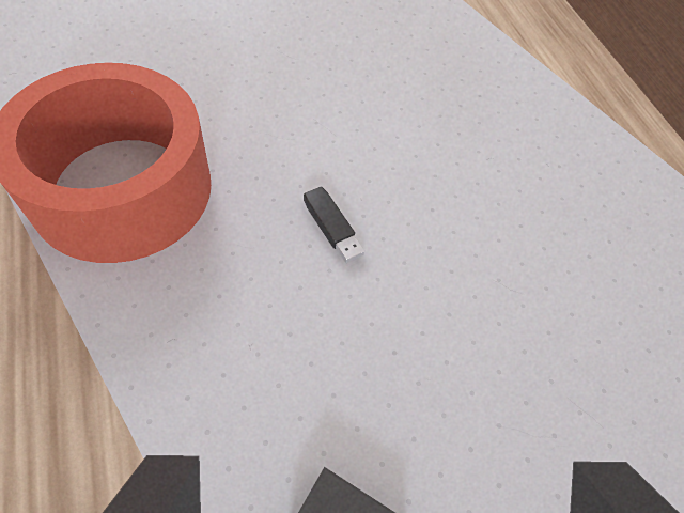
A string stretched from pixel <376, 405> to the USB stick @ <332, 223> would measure 10.3 cm.
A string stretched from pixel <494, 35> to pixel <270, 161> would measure 21.9 cm.
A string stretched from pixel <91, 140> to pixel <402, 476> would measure 25.9 cm.
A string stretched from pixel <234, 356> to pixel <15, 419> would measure 10.1 cm.
